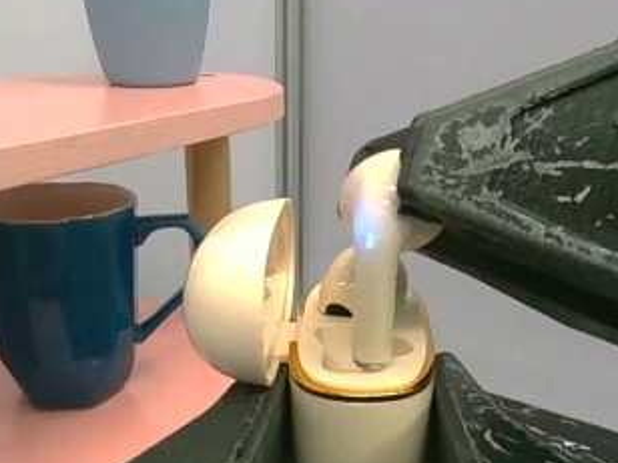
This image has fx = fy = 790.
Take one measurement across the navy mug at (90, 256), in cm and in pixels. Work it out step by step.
Actual size ≈ 11.8 cm
Endpoints: (76, 185), (118, 389)
Size in pixels = √((118 − 76)² + (389 − 185)²) = 208 px
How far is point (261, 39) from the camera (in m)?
0.934
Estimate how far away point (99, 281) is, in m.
0.407
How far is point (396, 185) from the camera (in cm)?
10.5
